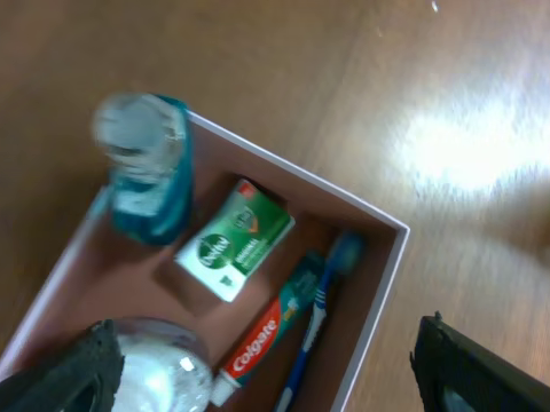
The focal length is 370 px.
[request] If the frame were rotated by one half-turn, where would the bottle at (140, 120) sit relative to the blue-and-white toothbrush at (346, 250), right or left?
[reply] right
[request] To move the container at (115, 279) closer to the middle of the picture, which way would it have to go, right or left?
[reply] right
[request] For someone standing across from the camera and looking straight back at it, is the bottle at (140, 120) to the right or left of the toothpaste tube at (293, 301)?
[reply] right
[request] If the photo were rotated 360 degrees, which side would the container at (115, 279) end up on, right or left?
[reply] left
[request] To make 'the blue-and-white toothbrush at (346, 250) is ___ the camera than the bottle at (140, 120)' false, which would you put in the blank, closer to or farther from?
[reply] closer to
